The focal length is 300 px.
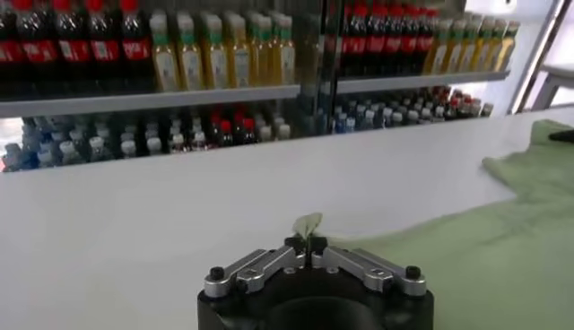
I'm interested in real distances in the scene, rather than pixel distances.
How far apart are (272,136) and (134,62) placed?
480mm

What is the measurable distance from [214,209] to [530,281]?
0.941 feet

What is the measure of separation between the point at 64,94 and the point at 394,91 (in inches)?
48.99

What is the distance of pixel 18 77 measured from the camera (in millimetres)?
729

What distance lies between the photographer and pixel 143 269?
236mm

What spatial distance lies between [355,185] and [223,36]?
0.708m

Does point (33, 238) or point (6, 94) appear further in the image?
point (6, 94)

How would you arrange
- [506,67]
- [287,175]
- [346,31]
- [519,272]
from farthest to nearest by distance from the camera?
[506,67]
[346,31]
[287,175]
[519,272]

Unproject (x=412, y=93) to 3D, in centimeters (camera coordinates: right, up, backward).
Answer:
(58.2, 35.3, -137.2)

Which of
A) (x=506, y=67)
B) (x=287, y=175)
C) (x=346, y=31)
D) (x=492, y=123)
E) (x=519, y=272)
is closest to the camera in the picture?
(x=519, y=272)

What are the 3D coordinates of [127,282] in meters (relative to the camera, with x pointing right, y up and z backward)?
(-0.122, -0.086, -0.225)

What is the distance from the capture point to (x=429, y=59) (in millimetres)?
1128

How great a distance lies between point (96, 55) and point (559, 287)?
0.962 m

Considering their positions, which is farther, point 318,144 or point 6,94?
point 6,94

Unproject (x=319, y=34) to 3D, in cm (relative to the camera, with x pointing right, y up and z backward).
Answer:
(9.2, 38.0, -83.0)

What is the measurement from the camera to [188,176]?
354mm

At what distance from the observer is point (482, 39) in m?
1.147

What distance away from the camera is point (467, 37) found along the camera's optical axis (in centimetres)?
112.6

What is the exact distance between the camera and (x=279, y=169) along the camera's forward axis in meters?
0.375

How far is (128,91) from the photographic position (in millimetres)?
819

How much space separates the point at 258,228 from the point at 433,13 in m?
1.114

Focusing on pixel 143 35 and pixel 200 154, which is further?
pixel 143 35

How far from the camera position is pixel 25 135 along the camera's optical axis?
0.915 m
